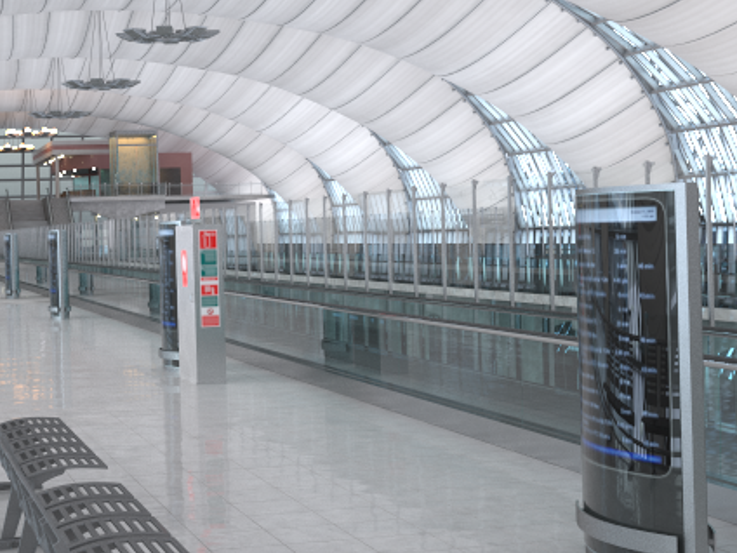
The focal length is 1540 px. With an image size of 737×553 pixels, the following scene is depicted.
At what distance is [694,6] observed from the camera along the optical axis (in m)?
52.6

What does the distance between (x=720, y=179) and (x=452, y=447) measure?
289cm

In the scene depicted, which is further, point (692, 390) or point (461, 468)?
point (461, 468)

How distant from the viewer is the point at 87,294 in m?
36.4

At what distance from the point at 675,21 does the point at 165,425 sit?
43.2 metres

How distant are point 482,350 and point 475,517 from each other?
354 centimetres

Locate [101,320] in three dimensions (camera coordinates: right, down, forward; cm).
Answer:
(-543, 90, 3113)

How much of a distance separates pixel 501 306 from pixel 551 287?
69 cm

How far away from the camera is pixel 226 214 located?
28.5 m

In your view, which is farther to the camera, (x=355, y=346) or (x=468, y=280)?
(x=468, y=280)

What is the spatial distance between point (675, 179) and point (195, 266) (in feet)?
21.6

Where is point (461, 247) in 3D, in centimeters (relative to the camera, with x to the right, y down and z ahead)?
(102, -32, 1715)

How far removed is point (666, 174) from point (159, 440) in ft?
15.4

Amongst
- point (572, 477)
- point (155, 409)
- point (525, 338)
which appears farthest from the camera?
point (155, 409)

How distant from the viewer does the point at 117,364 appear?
805 inches

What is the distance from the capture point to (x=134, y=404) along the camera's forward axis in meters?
15.6

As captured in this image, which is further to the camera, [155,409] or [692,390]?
[155,409]

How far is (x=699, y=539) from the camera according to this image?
7215 millimetres

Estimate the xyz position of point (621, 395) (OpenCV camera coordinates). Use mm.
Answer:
(1206, 569, 7507)

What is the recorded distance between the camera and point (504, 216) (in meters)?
16.0

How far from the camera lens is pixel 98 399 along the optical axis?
635 inches

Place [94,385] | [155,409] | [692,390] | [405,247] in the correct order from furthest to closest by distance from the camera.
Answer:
[405,247], [94,385], [155,409], [692,390]

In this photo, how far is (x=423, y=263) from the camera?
1836 centimetres
